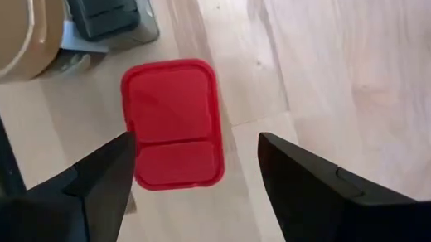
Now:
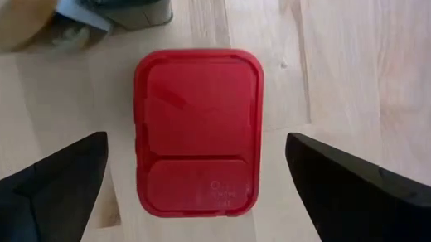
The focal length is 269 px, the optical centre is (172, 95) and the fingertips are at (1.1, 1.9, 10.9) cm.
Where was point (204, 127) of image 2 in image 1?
[175, 119]
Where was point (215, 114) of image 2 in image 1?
[181, 109]
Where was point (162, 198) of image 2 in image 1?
[151, 175]
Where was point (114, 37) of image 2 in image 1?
[114, 56]
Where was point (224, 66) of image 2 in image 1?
[184, 72]
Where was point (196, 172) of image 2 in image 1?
[173, 154]
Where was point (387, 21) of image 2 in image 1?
[346, 14]
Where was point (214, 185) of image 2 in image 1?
[188, 162]
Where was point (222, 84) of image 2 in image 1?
[184, 85]
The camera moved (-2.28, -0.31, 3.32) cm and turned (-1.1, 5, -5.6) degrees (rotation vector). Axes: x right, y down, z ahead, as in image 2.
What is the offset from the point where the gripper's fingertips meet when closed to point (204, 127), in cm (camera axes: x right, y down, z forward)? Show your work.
In image 1: (175, 119)
Lens distortion: small
Without the rotation = (175, 119) rotated by (1.1, -5, 5.6) degrees = (149, 113)
Disparity in x = 149 − 204 = -55 px
Pixels from centre = 149 − 172 = -23 px
Depth = (focal length × move right − pixels from centre × move ahead) ÷ disparity = (269 × (-2.28) − (-23) × 3.32) ÷ (-55) = (-613.32 − (-76.36)) ÷ (-55) = -536.96 ÷ (-55) = 9.8 cm
Right of the camera = (x − centre x) × depth ÷ focal length = (204 − 172) × 9.8 ÷ 269 = 1.2 cm
Down from the camera = (y − centre y) × depth ÷ focal length = (127 − 95) × 9.8 ÷ 269 = 1.2 cm
From the fingertips = (right, down, depth) − fingertips = (1.2, 1.2, 9.8) − (1.1, 1.9, 10.9) = (0.1, -0.7, -1.1) cm
Would closing now pinch that exact spot? maybe
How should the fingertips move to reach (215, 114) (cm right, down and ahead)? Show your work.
In image 1: (181, 109)
Lens distortion: small
Without the rotation = (181, 109) rotated by (1.1, -5, 5.6) degrees = (156, 104)
Disparity in x = 156 − 215 = -59 px
Pixels from centre = 156 − 172 = -16 px
Depth = (focal length × move right − pixels from centre × move ahead) ÷ disparity = (269 × (-2.28) − (-16) × 3.32) ÷ (-59) = (-613.32 − (-53.12)) ÷ (-59) = -560.2 ÷ (-59) = 9.5 cm
Right of the camera = (x − centre x) × depth ÷ focal length = (215 − 172) × 9.5 ÷ 269 = 1.5 cm
Down from the camera = (y − centre y) × depth ÷ focal length = (114 − 95) × 9.5 ÷ 269 = 0.7 cm
From the fingertips = (right, down, depth) − fingertips = (1.5, 0.7, 9.5) − (1.1, 1.9, 10.9) = (0.4, -1.2, -1.4) cm
Would closing now pinch that exact spot? maybe
